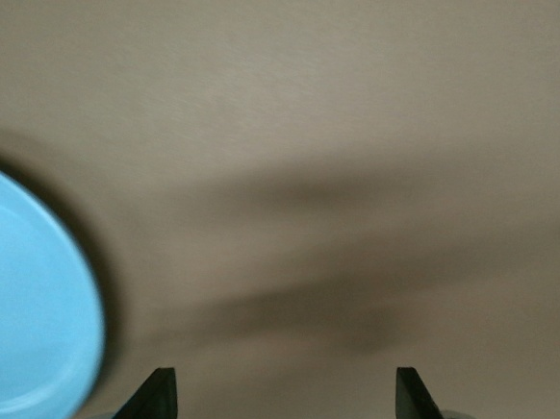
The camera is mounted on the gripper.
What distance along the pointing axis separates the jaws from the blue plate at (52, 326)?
Approximately 2.5 inches.
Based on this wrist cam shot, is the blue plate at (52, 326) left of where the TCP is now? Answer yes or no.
Yes.
